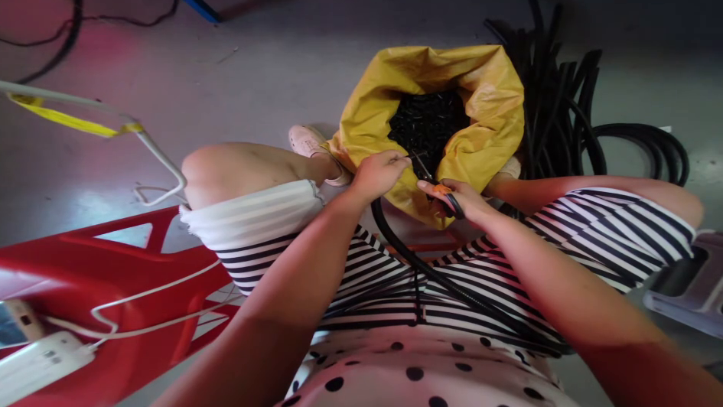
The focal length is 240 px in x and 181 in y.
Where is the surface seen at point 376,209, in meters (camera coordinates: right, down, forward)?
(0.025, 0.013, 0.378)

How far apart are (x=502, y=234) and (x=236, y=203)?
33.6 centimetres

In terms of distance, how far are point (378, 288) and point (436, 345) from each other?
13.2 centimetres

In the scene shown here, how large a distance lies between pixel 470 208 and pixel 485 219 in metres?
0.030

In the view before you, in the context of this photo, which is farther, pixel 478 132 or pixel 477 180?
pixel 477 180

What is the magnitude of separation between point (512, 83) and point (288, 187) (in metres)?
0.527

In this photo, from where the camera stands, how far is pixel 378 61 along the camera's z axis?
0.508 m

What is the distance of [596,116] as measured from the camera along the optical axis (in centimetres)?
62.3

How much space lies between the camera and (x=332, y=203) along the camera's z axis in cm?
33.5

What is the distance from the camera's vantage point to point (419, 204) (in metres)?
0.530

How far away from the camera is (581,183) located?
345 mm

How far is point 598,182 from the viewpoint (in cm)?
32.3

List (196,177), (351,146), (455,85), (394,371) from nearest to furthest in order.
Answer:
(394,371)
(196,177)
(351,146)
(455,85)

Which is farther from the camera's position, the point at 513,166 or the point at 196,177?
the point at 513,166

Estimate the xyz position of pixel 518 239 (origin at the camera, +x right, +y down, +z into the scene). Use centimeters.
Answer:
(20.3, 6.2, 28.5)

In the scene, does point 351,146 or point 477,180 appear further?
point 477,180

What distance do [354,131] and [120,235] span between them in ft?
3.137

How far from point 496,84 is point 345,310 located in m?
0.618

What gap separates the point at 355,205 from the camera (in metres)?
0.335

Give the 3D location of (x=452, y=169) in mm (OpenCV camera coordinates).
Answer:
(224, -110, 568)

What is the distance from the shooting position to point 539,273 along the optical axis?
0.841 ft

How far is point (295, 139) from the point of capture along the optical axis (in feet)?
2.506

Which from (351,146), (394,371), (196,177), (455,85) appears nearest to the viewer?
(394,371)
